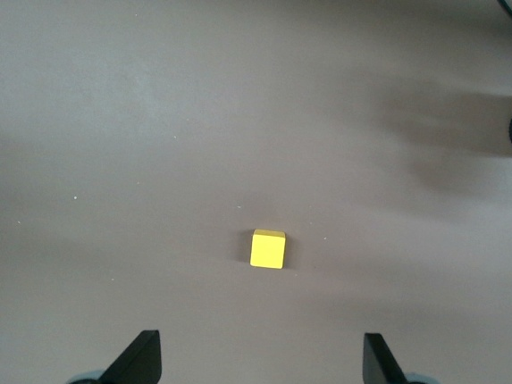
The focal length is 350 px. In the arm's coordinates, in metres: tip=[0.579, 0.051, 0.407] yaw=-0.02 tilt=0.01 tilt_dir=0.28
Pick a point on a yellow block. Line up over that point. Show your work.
Yellow block: pixel (269, 243)
Where the gripper would land: (275, 224)
Offset right in the picture ≈ -0.010 m
Offset up in the picture ≈ -0.022 m
Picture right, in the arm's axes = (cos(yaw), sin(yaw)) = (cos(-0.02), sin(-0.02)) = (1.000, -0.020)
Picture up, in the arm's axes = (-sin(yaw), cos(yaw)) = (0.020, 1.000)
Move = offset right · picture right + offset up · picture up = -0.010 · (1.000, -0.020) + (-0.022) · (0.020, 1.000) = (-0.010, -0.022) m
New position = tip + move = (0.579, 0.051) + (-0.010, -0.022) = (0.569, 0.029) m
Distance to move = √((-0.010)² + (-0.022)²) = 0.024 m
Lined up before the move (within 0.02 m)? 0.024 ≥ 0.02, so no
